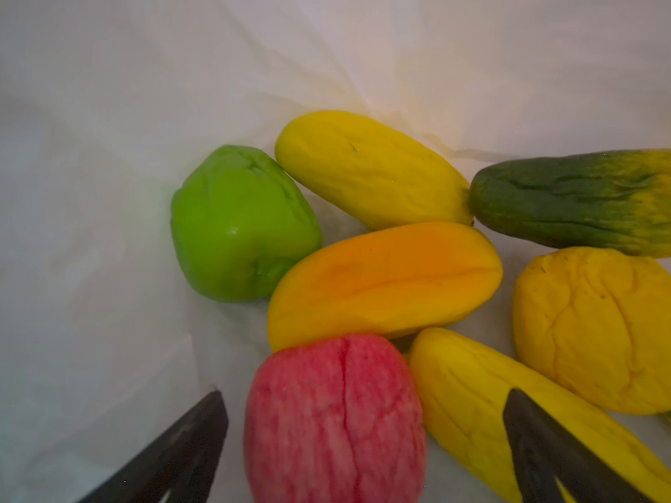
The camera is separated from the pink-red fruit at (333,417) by 92 mm.
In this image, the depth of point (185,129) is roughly 244 mm.
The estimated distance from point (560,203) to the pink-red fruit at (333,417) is 130 mm.
